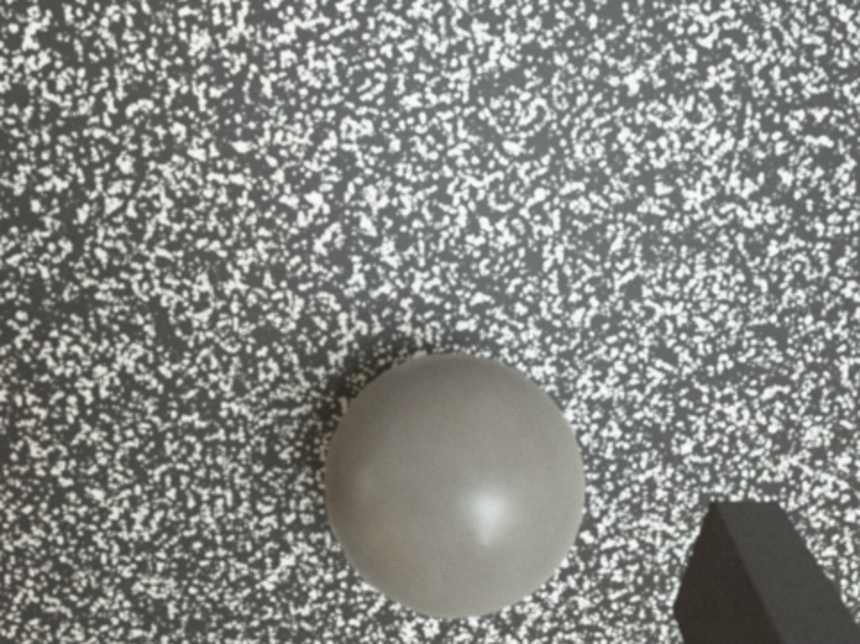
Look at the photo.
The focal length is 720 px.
Still short of the ball after the jaws advance 40mm straight ahead? Yes.
What is the projected distance from the fingertips to the surface at (195, 59) along the approach direction? Roughly is fine. Around 142mm.
Are you pointing at the ball closely enough that the miss is under 20mm? No.
gap between jaw tips and the surface at (403, 487)? Roughly is fine. Around 72mm.
How far apart sideways are the gripper tips and the surface at (86, 435), and in what direction? Roughly is fine. 87mm left.
Please say whether the surface at (195, 59) lies to the right of the robot's hand. No.
How far away along the pointing direction is the surface at (86, 435) from the gripper fingertips? Roughly is fine. Around 102mm.
